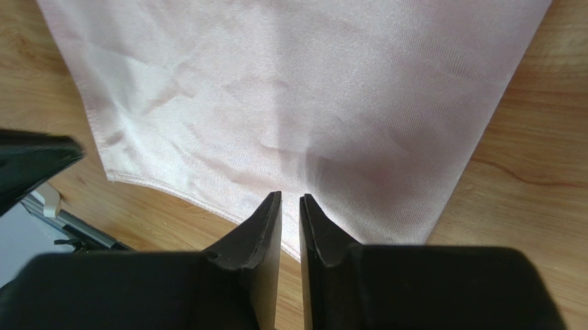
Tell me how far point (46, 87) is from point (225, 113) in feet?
0.689

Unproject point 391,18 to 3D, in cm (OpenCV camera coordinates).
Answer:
(3.3, -4.8, 9.6)

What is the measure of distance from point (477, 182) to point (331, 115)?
0.062 meters

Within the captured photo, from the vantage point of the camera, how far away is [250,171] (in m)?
0.178

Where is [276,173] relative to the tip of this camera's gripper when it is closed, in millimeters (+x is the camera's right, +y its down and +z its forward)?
(-7, -12, 17)

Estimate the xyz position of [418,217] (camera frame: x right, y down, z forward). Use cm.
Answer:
(5.9, 2.5, 13.5)

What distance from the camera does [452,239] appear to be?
0.133 m

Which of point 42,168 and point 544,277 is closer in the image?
point 544,277

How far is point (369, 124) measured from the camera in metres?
0.121

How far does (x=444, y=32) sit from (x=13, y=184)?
0.749ft

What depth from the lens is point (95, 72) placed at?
0.657 ft

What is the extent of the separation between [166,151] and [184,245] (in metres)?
0.134

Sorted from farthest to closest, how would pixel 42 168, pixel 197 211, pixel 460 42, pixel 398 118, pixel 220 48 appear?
pixel 197 211 > pixel 42 168 > pixel 220 48 > pixel 398 118 > pixel 460 42

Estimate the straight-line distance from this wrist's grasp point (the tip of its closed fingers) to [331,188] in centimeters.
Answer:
2.2

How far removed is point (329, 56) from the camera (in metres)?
0.113

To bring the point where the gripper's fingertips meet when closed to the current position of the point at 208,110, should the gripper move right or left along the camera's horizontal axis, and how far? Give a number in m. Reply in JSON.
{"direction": "left", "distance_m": 0.045}

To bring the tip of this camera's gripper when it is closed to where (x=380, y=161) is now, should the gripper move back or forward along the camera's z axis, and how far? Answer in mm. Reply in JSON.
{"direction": "back", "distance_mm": 20}

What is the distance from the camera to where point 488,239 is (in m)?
0.124

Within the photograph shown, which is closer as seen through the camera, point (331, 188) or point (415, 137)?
point (415, 137)

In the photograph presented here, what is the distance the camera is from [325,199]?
158 mm

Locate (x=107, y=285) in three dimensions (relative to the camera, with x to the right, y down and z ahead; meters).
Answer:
(-0.020, 0.013, 0.032)

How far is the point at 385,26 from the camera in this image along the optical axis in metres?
0.098

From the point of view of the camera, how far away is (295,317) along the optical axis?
26.8 cm

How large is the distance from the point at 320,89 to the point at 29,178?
0.587ft

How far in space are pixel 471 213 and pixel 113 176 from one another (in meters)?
0.288

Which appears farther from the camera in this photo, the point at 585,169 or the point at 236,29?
the point at 236,29

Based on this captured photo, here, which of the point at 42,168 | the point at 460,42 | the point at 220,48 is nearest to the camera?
the point at 460,42
